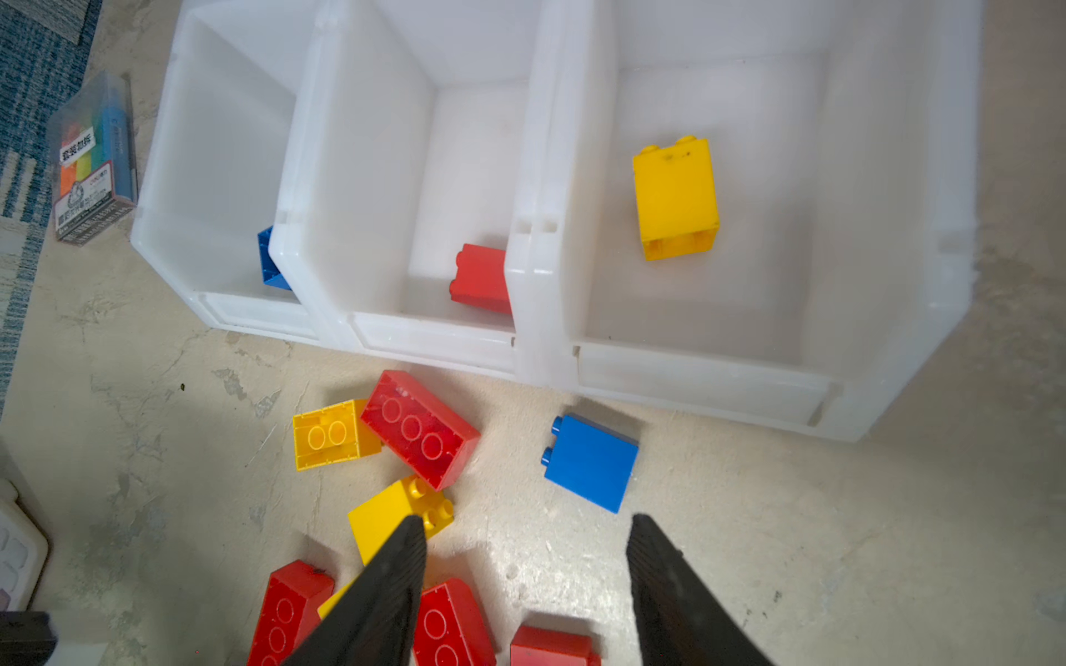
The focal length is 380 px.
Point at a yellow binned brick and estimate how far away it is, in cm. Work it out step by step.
Position in the image: (675, 199)
Edges: (637, 202), (715, 192)
Span in the image = √((715 − 637)² + (202 − 192)²) = 79 px
Physical span ≈ 3.2 cm
Distance = focal length × physical span / span in the image = 380 × 3.2 / 79 = 15.4 cm
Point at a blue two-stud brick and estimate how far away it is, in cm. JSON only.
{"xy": [592, 461], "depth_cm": 18.4}
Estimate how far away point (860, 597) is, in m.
0.158
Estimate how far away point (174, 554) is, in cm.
28.5
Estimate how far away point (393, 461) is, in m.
0.236
